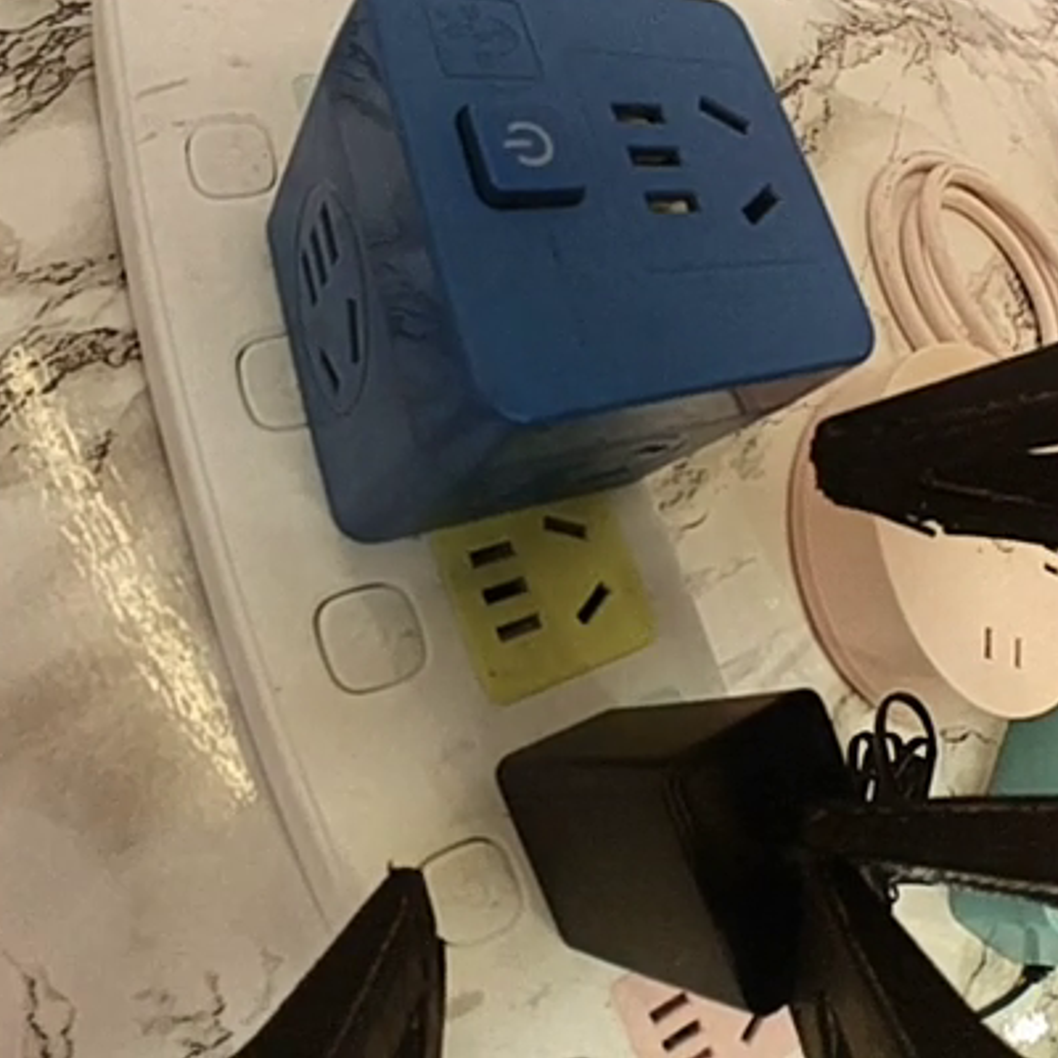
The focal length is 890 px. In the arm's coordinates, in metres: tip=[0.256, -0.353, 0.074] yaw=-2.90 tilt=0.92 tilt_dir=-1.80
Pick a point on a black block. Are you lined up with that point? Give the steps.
Black block: pixel (657, 815)
Spot straight below the gripper: (490, 873)
Offset right in the image ≈ 0.003 m
Offset up in the image ≈ 0.012 m
Image right, in the arm's axes = (cos(yaw), sin(yaw)) = (cos(-2.90), sin(-2.90)) = (-0.971, -0.239)
Image up, in the arm's axes = (-sin(yaw), cos(yaw)) = (0.239, -0.971)
Move = offset right × image right + offset up × image up = 0.003 × (-0.971, -0.239) + 0.012 × (0.239, -0.971) = (0.000, -0.012) m
Goal = tip + move = (0.256, -0.353) + (0.000, -0.012) = (0.256, -0.365) m
Distance to move = √(0.000² + (-0.012)²) = 0.012 m
Lined up (within 0.02 m)? 0.012 < 0.02, so yes
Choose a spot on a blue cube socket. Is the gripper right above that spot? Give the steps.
Blue cube socket: pixel (556, 255)
Spot straight below the gripper: (490, 873)
Offset right in the image ≈ -0.018 m (measured in the arm's xy plane; from this camera angle, the point appears right of the landing spot)
Offset up in the image ≈ 0.068 m
Image right, in the arm's axes = (cos(yaw), sin(yaw)) = (cos(-2.90), sin(-2.90)) = (-0.971, -0.239)
Image up, in the arm's axes = (-sin(yaw), cos(yaw)) = (0.239, -0.971)
Move = offset right × image right + offset up × image up = -0.018 × (-0.971, -0.239) + 0.068 × (0.239, -0.971) = (0.034, -0.062) m
Goal = tip + move = (0.256, -0.353) + (0.034, -0.062) = (0.290, -0.415) m
Distance to move = √(0.034² + (-0.062)²) = 0.071 m
Lined up (within 0.02 m)? 0.071 ≥ 0.02, so no
